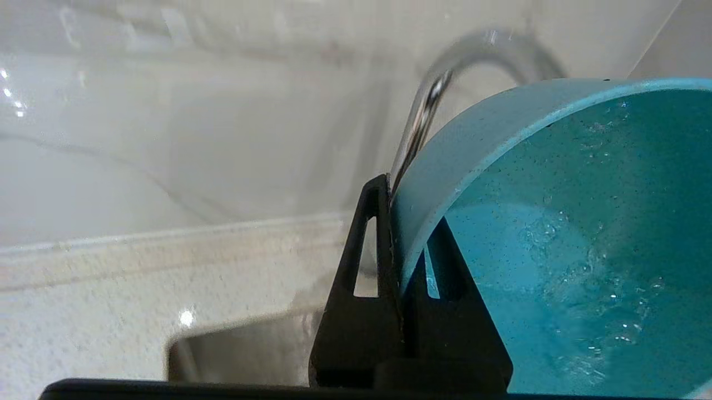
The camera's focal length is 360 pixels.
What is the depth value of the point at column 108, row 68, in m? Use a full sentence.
The distance from the camera to the point at column 108, row 68 is 0.314 m.
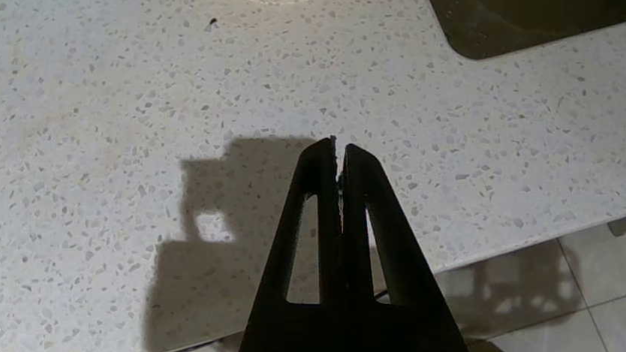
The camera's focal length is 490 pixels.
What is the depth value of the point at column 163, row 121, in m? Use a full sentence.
The distance from the camera to the point at column 163, row 121 is 0.256 m.
